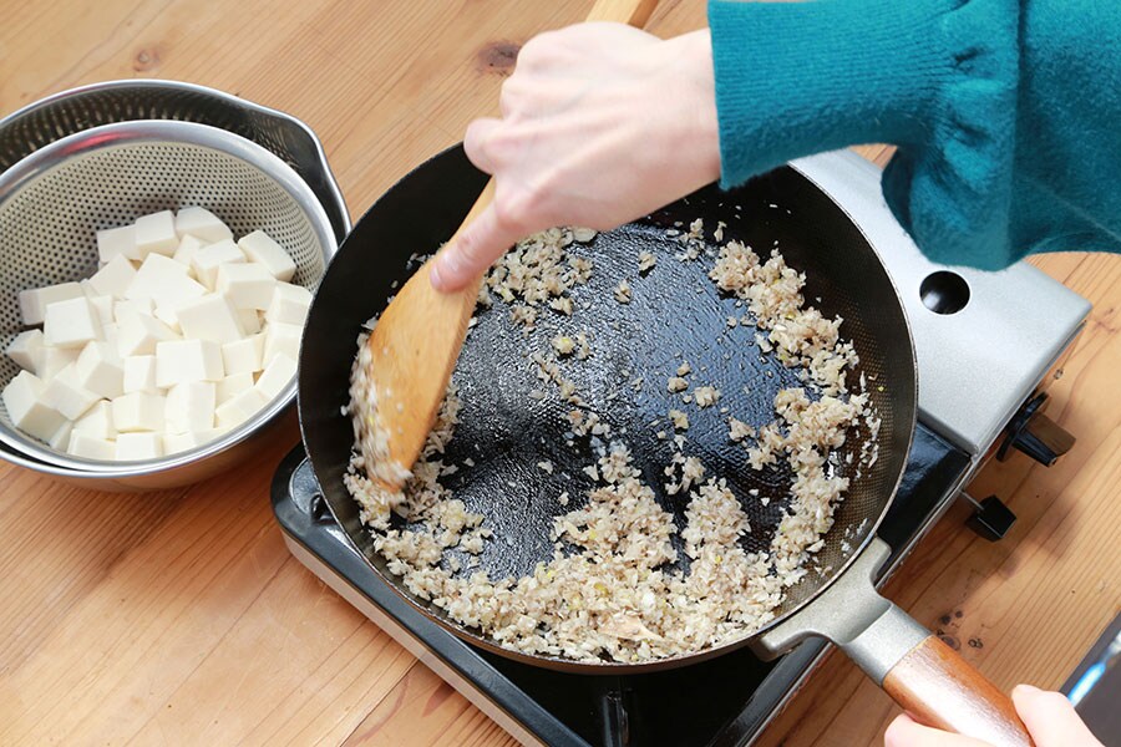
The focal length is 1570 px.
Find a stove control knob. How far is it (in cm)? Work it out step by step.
Position in the image: (1035, 433)
Opposite edges: (1012, 420), (1065, 452)
Size in the image = √((1065 − 1012)² + (452 − 420)²) = 62 px
Real size ≈ 3.0 cm
Distance from the camera = focal length × real size ÷ size in the image = 1570 × 3.0 ÷ 62 = 76.0 cm
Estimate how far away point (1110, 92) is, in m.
0.579
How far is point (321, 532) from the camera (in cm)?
73.6
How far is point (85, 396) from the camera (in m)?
0.763
